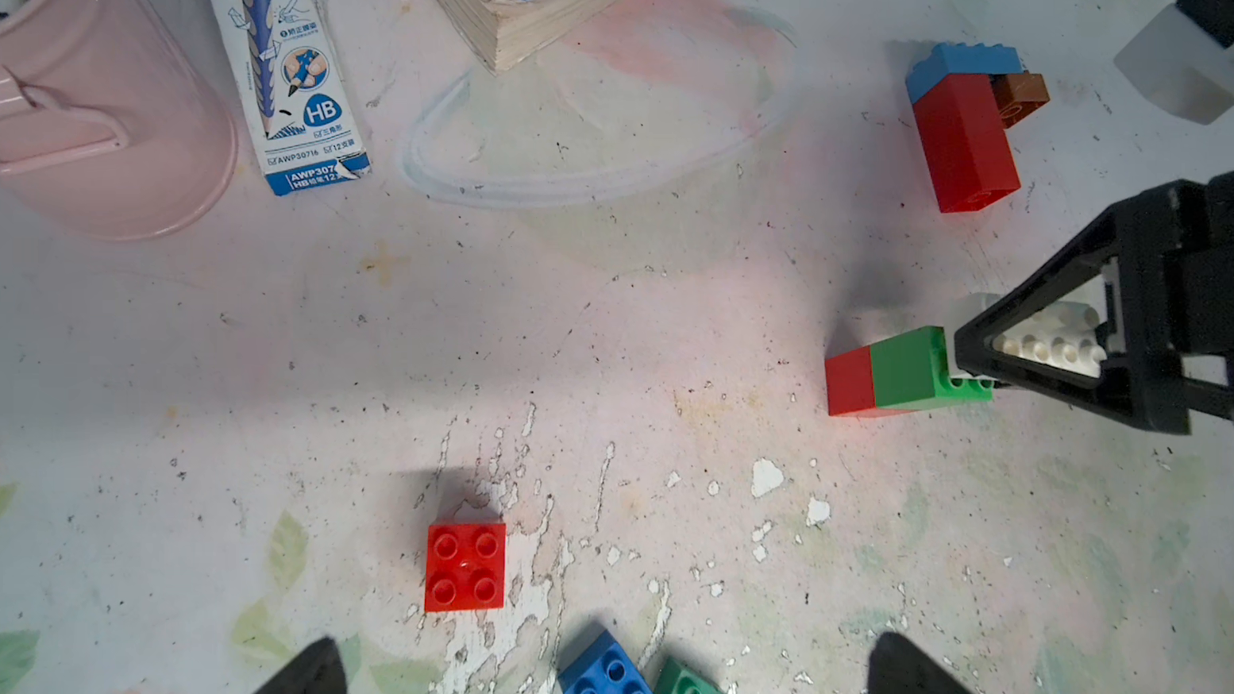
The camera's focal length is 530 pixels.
Which of the blue square at [604, 688] or the red square at [467, 549] has the larger y coordinate if y increases downward in the image?

the blue square

To set a cup down as far from the pencil box at [282, 56] as possible, which side of the image should it go on, right or left?

right

After rotating the image 180 degrees, would the red square at [467, 549] be shown lower than the blue square at [604, 688]?

yes

